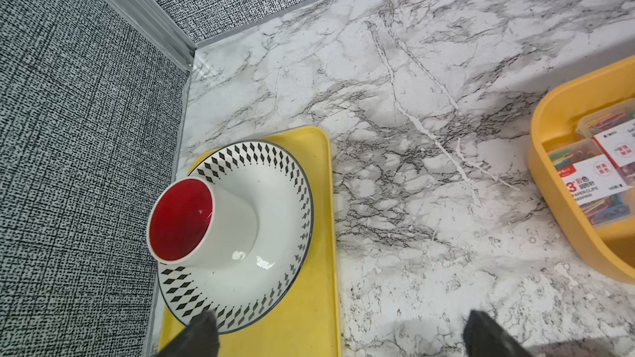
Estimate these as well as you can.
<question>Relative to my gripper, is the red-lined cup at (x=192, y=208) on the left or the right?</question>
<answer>left</answer>
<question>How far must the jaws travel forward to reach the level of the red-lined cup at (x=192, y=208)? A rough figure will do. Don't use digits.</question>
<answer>twenty centimetres</answer>
